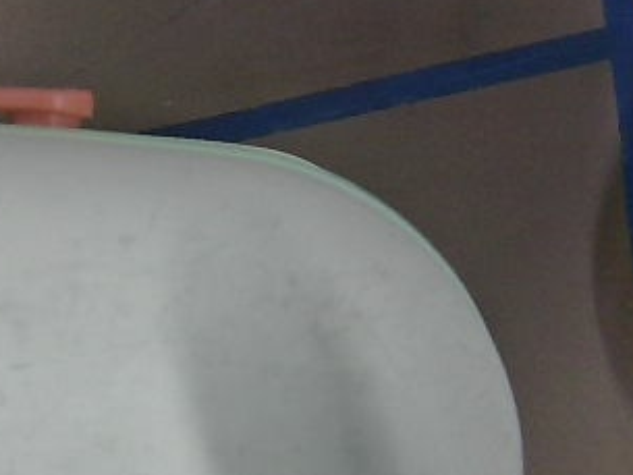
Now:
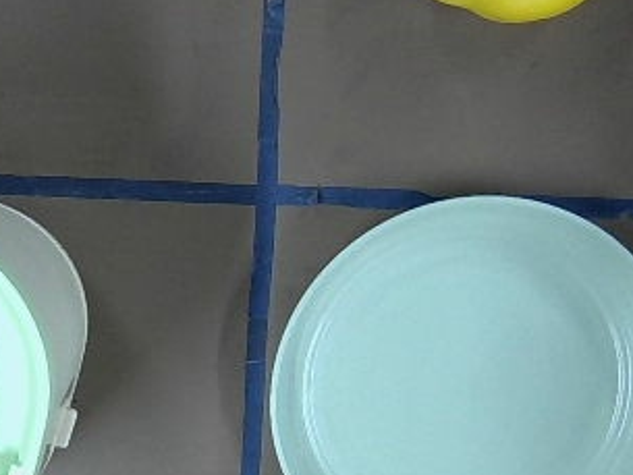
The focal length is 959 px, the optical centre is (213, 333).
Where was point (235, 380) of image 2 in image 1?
[628, 331]
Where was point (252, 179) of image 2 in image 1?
[596, 21]
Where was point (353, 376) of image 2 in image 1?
out of view
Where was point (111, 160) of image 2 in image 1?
[376, 51]
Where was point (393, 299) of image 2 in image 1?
out of view
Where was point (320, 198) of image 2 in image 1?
out of view
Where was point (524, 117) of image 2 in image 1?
out of view
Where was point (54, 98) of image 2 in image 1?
out of view
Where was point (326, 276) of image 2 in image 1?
out of view
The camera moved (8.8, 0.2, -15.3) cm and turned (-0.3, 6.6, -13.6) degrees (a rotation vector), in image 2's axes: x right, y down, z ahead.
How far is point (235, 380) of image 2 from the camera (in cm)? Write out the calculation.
In image 1: (628, 331)
Lens distortion: small
Without the rotation = (628, 331) rotated by (0.3, -6.6, 13.6) degrees = (493, 407)
Parallax in x = 493 - 235 = 258 px
Pixels from centre = 493 - 213 = 280 px
Depth = (focal length * move right - pixels from centre * move ahead) / parallax = (959 * 8.8 - 280 * (-15.3)) / 258 = (8439.2 - (-4284)) / 258 = 12723.2 / 258 = 49.3 cm
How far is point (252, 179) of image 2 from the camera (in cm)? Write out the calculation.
In image 1: (596, 21)
Lens distortion: small
Without the rotation = (596, 21) rotated by (0.3, -6.6, 13.6) degrees = (534, 111)
Parallax in x = 534 - 252 = 282 px
Pixels from centre = 534 - 213 = 321 px
Depth = (focal length * move right - pixels from centre * move ahead) / parallax = (959 * 8.8 - 321 * (-15.3)) / 282 = (8439.2 - (-4911.3)) / 282 = 13350.5 / 282 = 47.3 cm
